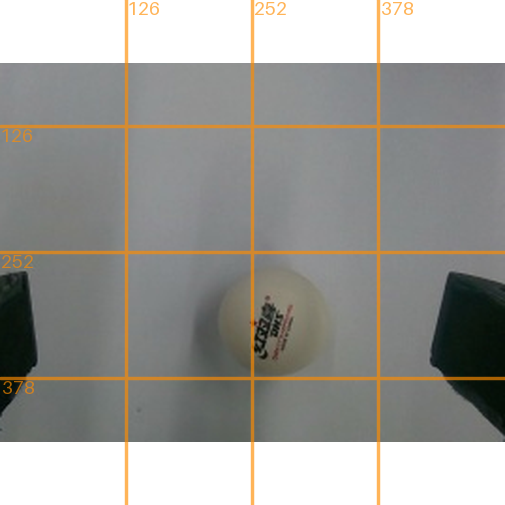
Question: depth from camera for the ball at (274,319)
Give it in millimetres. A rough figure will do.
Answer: 142mm

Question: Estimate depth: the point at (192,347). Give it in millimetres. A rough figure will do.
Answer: 180mm

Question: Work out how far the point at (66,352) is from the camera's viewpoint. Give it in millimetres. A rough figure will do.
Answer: 176mm

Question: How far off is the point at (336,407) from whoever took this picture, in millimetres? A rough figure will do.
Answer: 179mm

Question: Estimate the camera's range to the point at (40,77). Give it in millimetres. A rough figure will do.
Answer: 192mm

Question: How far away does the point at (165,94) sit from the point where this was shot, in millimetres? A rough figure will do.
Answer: 194mm

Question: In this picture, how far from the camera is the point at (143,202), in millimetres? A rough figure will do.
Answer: 187mm

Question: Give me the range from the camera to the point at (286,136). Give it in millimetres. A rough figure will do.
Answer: 194mm

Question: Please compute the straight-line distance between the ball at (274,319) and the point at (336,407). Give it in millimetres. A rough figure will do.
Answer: 64mm

